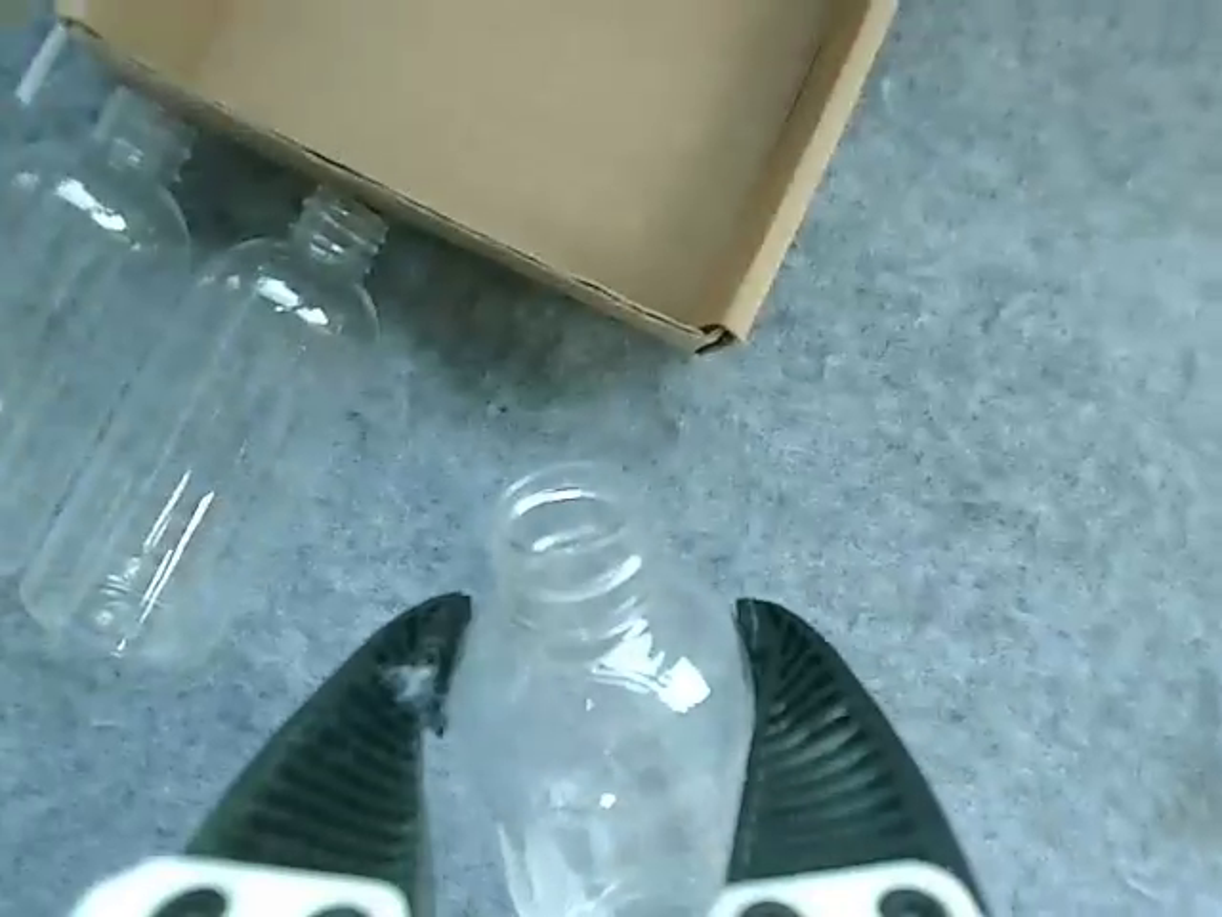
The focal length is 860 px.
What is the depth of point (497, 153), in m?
0.22
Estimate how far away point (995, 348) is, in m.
0.23
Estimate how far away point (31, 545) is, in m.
0.21
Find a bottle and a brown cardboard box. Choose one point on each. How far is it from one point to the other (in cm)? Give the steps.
Bottle: pixel (142, 562), depth ≈ 21.3 cm
Brown cardboard box: pixel (631, 151), depth ≈ 22.0 cm
Offset in the image plane ≈ 15.9 cm
Depth offset = 22.0 - 21.3 = 0.7 cm
Straight-line distance = √(offset in the image plane² + depth offset²) = √(15.9² + 0.7²) = 15.9 cm
